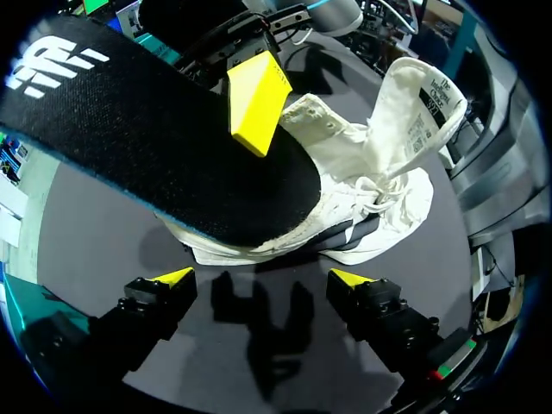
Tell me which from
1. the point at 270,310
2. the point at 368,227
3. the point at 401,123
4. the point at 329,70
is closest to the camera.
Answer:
the point at 401,123

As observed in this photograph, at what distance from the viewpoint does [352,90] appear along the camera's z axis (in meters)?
0.308

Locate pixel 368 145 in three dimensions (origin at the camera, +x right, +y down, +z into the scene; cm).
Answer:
(7.2, -4.4, 11.4)

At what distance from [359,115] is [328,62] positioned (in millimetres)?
250

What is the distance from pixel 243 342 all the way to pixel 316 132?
197mm

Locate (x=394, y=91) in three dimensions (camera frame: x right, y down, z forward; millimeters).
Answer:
(83, -76, 82)

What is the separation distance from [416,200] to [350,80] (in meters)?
0.357

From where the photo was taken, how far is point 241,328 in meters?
0.150

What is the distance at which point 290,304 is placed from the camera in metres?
0.161

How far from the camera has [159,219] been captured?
0.192m

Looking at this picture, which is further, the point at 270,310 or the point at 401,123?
the point at 270,310

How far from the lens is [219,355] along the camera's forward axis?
0.446 feet

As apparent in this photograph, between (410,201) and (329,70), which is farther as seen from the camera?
(329,70)

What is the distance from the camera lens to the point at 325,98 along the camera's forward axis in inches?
11.22

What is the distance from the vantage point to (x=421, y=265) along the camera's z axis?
0.556 feet

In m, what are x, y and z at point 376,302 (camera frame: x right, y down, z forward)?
(0.047, 0.043, 0.063)

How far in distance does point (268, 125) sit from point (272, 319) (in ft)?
0.547

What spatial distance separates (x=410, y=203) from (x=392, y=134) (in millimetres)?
69

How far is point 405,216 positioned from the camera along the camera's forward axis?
13.2cm

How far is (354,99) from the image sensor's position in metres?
0.292

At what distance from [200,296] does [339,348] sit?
15.7 centimetres

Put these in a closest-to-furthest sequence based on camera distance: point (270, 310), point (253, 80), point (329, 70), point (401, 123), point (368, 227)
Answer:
1. point (253, 80)
2. point (401, 123)
3. point (368, 227)
4. point (270, 310)
5. point (329, 70)

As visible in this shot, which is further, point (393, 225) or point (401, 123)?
point (393, 225)
